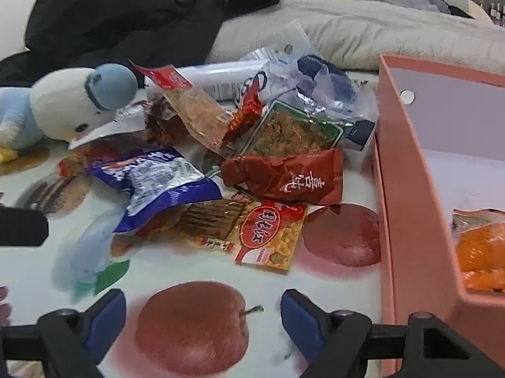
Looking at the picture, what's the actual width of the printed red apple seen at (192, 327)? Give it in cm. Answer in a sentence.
The width across the printed red apple seen at (192, 327) works out to 8.2 cm.
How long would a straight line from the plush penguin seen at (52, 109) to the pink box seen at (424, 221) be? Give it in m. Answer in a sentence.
The actual distance between the plush penguin seen at (52, 109) and the pink box seen at (424, 221) is close to 0.442 m.
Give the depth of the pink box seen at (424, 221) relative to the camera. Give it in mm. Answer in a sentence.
The range from the camera to the pink box seen at (424, 221) is 160 mm.
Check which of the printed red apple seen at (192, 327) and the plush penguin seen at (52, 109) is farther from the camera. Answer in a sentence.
Between the printed red apple seen at (192, 327) and the plush penguin seen at (52, 109), the more distant from the lens is the plush penguin.
